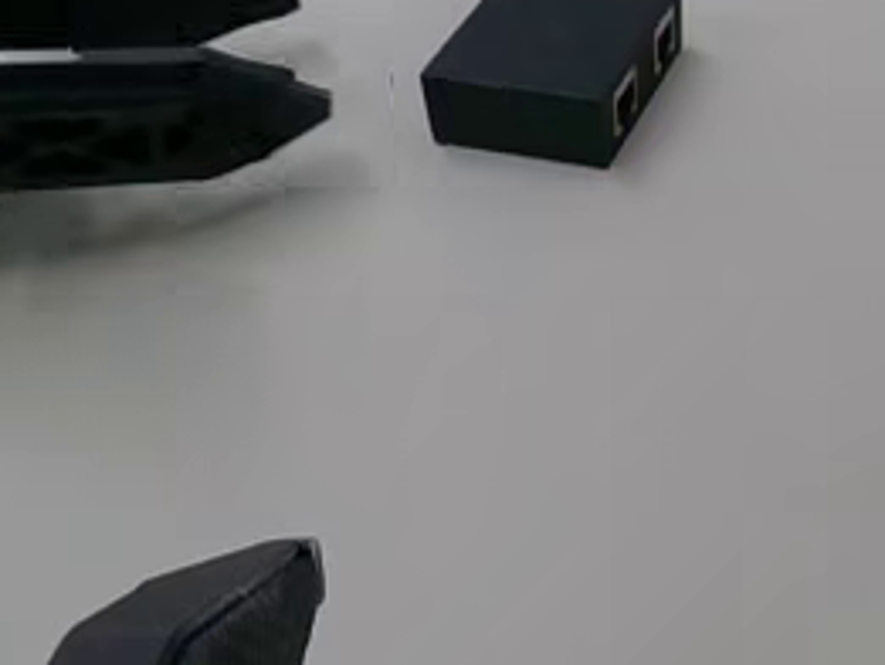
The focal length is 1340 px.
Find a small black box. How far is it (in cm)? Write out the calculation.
Pixel: (554, 69)
Opposite edges: (447, 44), (661, 78)
Span in pixels = sqrt((661 - 447)^2 + (78 - 44)^2) = 217 px
Actual span: about 5.0 cm
Depth = focal length * actual span / span in pixels = 1340 * 5.0 / 217 = 30.9 cm
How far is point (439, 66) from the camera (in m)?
0.30
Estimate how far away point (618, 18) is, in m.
0.31
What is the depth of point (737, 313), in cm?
26.2
